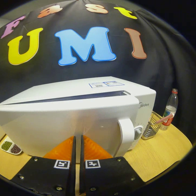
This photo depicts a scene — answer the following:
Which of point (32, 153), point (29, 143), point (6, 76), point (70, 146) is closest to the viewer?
point (70, 146)

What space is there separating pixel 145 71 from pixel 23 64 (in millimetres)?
796

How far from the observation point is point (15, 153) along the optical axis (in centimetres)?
15.8

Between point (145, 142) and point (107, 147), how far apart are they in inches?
8.79

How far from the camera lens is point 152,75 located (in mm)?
527

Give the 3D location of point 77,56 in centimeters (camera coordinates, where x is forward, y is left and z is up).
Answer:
(44.4, 10.4, 26.6)

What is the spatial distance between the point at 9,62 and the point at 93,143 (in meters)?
0.724

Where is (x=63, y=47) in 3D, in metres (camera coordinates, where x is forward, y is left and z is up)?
(0.407, 0.180, 0.344)

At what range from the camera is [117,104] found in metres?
0.120

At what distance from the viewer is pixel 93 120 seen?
0.124 metres

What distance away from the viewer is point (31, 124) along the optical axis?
115 mm

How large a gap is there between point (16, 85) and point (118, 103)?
632mm

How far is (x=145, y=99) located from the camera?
0.496ft

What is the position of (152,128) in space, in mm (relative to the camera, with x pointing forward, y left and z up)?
(286, -224, -128)

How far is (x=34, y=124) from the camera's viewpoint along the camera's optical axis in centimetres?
11.5

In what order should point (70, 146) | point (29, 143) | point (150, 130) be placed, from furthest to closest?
point (150, 130) > point (29, 143) > point (70, 146)

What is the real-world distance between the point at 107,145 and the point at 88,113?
0.313 feet

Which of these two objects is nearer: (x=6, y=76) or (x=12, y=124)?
(x=12, y=124)

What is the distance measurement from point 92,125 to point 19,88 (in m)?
0.581

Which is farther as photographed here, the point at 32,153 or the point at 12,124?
the point at 32,153

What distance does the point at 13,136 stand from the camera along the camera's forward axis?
12.5 centimetres

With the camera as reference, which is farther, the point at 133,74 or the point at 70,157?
the point at 133,74

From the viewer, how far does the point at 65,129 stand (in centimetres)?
12.5
